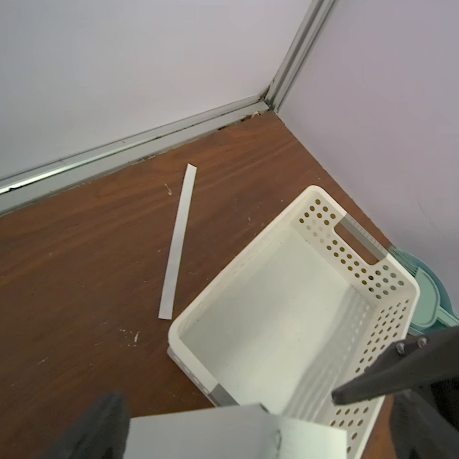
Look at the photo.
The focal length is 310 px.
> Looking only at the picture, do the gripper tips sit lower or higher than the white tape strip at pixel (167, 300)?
lower
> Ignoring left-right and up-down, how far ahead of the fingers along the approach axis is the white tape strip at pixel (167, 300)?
~9.0 in
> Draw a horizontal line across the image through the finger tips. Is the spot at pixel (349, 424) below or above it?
below
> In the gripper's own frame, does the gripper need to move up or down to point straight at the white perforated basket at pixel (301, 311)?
down
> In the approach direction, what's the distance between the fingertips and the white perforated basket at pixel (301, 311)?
~10.7 in
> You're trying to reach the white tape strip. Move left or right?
left
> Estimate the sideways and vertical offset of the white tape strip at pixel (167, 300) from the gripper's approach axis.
4.3 in left and 6.7 in down
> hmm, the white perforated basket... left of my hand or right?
right
